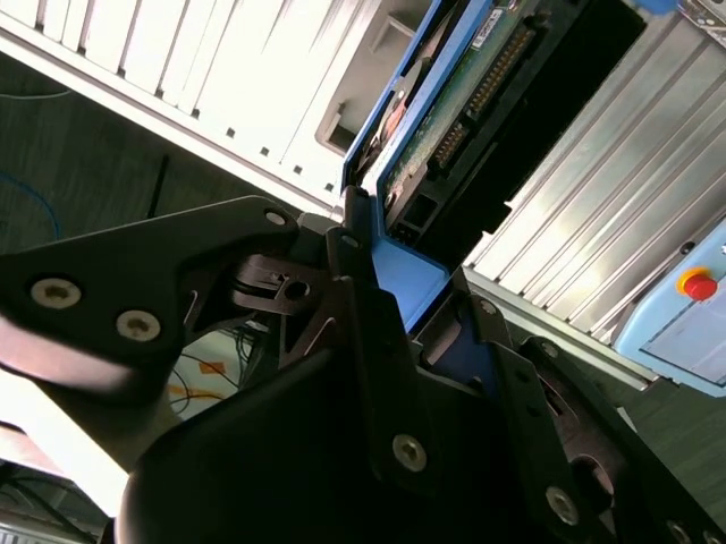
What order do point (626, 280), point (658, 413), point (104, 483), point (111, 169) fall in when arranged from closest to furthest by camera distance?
1. point (104, 483)
2. point (626, 280)
3. point (111, 169)
4. point (658, 413)

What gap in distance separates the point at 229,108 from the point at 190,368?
1305 mm

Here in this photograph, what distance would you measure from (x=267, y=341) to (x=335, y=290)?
1233 mm

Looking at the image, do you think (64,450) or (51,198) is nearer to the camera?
(64,450)

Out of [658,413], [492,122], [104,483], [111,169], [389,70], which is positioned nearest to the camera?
[104,483]

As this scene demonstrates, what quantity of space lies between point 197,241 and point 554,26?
0.315 feet

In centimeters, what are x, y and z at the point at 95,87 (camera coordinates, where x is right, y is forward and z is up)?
(-27.2, 45.3, 18.6)

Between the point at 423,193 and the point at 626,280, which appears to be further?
the point at 626,280

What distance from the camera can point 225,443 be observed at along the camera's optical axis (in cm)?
6.3

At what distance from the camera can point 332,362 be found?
85mm

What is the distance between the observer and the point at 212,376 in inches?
62.31

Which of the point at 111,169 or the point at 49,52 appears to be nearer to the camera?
the point at 49,52

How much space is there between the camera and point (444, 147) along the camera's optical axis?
4.92 inches

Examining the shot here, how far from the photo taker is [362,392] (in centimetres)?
7.5

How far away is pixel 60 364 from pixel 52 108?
155.5 cm

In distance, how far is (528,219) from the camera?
51.8 cm

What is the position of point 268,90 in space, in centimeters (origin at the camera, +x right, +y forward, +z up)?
(-9.6, 45.5, 18.3)

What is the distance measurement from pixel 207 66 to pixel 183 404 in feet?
4.915

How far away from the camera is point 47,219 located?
1457 mm

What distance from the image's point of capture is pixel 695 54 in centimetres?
42.6

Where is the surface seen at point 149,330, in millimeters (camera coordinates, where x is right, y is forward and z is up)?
(-33, 70, -10)

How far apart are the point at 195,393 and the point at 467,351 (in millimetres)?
1692

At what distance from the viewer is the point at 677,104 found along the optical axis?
450mm
